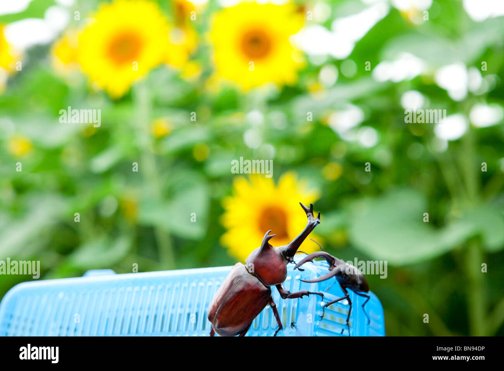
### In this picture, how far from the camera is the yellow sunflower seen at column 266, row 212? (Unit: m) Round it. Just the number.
1.3

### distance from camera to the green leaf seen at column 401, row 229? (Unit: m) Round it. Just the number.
1.2

